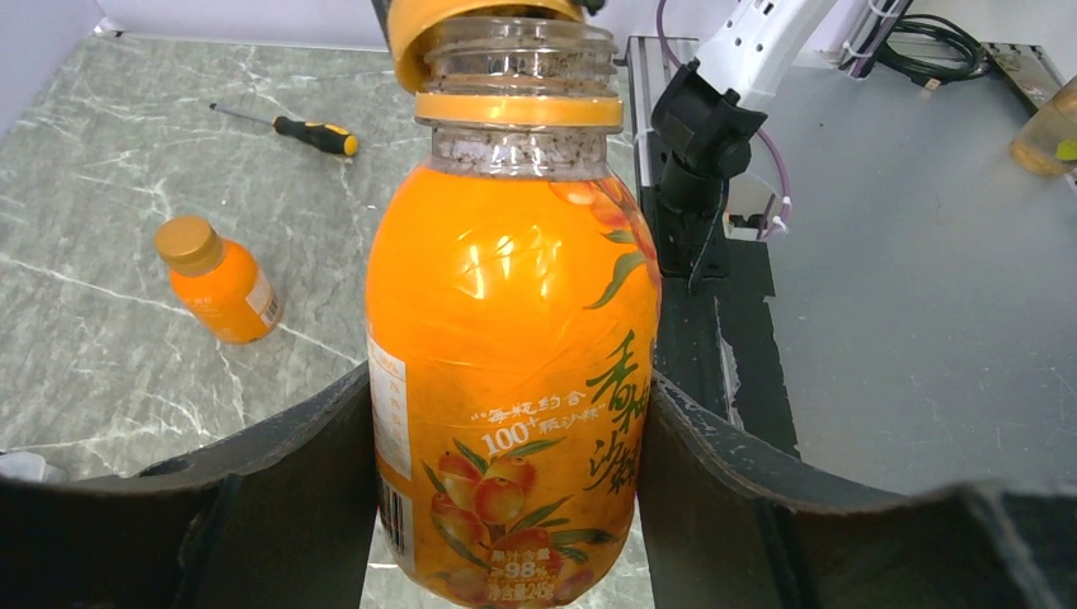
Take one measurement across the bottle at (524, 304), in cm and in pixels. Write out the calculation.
Actual size: about 5.7 cm
Edges: (365, 304), (659, 304)
Size in pixels = 659 - 365 = 294 px
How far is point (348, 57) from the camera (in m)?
0.697
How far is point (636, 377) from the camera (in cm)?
10.7
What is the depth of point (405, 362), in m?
0.099
